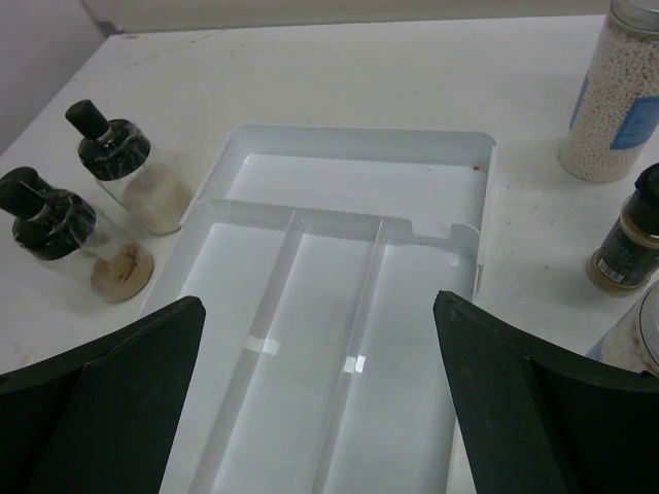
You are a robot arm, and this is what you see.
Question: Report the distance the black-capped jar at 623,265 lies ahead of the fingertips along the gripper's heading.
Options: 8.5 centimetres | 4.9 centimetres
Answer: 8.5 centimetres

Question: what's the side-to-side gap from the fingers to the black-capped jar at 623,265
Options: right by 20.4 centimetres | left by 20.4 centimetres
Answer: right by 20.4 centimetres

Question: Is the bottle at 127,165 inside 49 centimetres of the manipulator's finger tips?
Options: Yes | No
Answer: Yes

